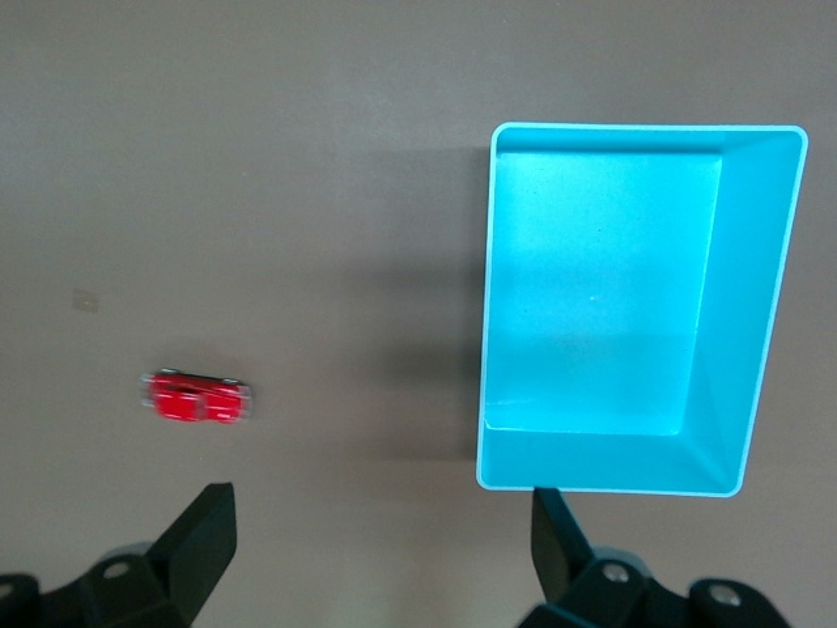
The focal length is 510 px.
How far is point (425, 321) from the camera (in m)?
0.53
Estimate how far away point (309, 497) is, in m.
0.59
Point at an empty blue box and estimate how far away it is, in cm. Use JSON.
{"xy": [739, 393], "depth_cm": 44.8}
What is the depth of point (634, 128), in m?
0.39
